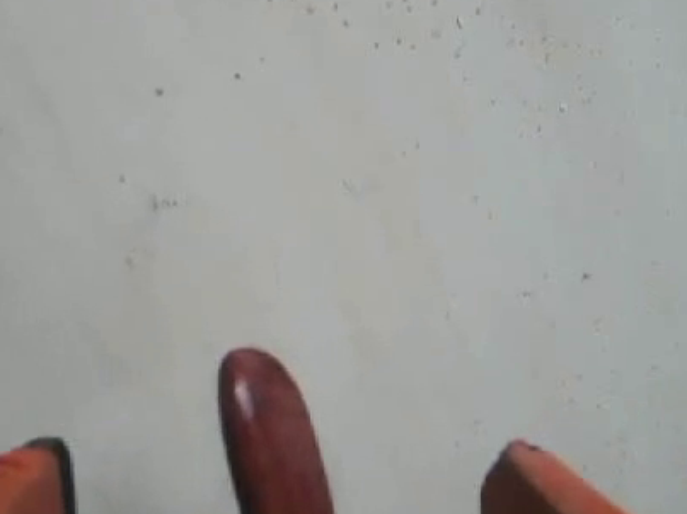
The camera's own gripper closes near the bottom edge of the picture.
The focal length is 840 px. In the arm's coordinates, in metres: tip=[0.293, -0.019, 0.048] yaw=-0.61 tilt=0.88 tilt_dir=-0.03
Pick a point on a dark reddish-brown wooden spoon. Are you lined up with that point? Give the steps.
Dark reddish-brown wooden spoon: at (273, 451)
Going straight down, the gripper lands at: (292, 501)
Gap right in the image ≈ -0.005 m
Gap up in the image ≈ 0.007 m
Image right, in the arm's axes = (cos(yaw), sin(yaw)) = (cos(-0.61), sin(-0.61)) = (0.820, -0.573)
Image up, in the arm's axes = (-sin(yaw), cos(yaw)) = (0.573, 0.820)
Move = gap right × image right + gap up × image up = -0.005 × (0.820, -0.573) + 0.007 × (0.573, 0.820) = (0.000, 0.009) m
Target = tip + move = (0.293, -0.019) + (0.000, 0.009) = (0.293, -0.010) m
Length of the move = √(0.000² + 0.009²) = 0.009 m
Lined up (within 0.02 m)? 0.009 < 0.02, so yes
